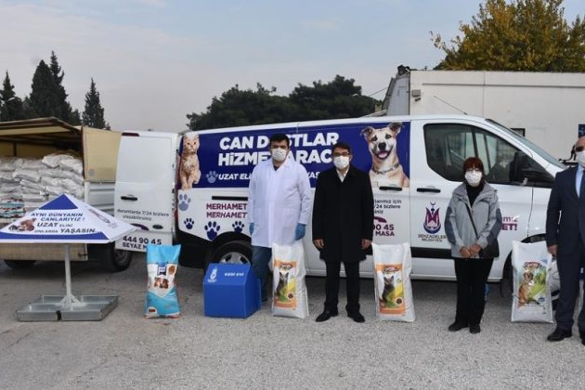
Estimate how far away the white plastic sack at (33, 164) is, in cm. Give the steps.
Edge pixels: (21, 164), (46, 166)
True size: about 35.7 cm
Size in pixels = sqrt((46 - 21)^2 + (166 - 164)^2) = 25 px
Focal length: about 560 px
Distance = focal length * true size / size in pixels = 560 * 35.7 / 25 = 799.7 cm
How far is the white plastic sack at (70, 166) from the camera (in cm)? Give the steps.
Edge pixels: (59, 161), (83, 170)
True size: about 34.8 cm
Size in pixels = sqrt((83 - 59)^2 + (170 - 161)^2) = 26 px
Distance = focal length * true size / size in pixels = 560 * 34.8 / 26 = 749.5 cm
